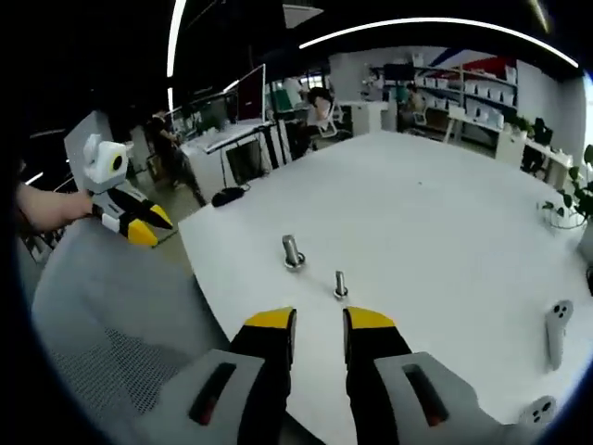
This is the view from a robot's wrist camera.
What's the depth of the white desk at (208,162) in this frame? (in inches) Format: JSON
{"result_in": 75.0}
